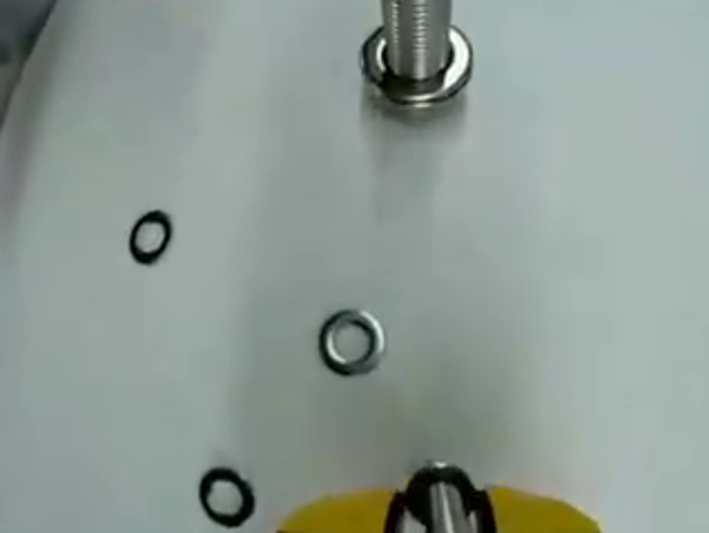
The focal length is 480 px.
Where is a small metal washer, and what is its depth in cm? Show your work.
Position in the image: (346, 320)
Edges: (319, 343), (384, 343)
Apparent size = 384 − 319 = 65 px
True size ≈ 1.9 cm
Distance from the camera = focal length × true size / apparent size = 480 × 1.9 / 65 = 14.0 cm
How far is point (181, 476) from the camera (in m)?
0.128
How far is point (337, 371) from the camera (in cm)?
13.5
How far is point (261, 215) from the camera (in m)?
0.145
